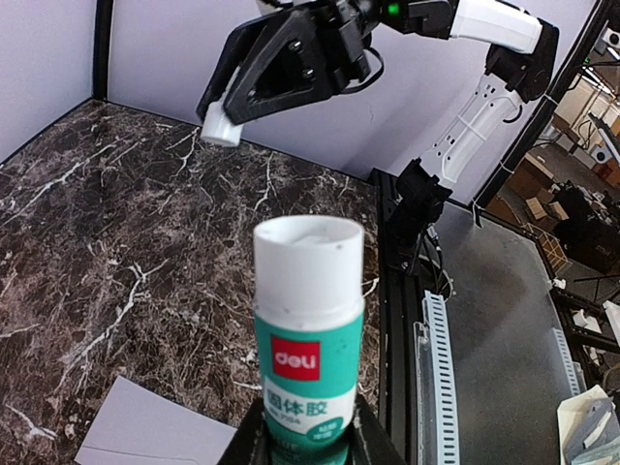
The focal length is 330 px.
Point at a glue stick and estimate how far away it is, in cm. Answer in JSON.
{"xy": [308, 257], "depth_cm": 5.7}
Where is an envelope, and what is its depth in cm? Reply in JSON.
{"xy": [140, 428], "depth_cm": 26.9}
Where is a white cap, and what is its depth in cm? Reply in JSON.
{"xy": [220, 131], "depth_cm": 17.8}
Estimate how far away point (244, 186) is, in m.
0.580
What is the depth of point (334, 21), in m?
0.185
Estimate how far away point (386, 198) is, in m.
0.692
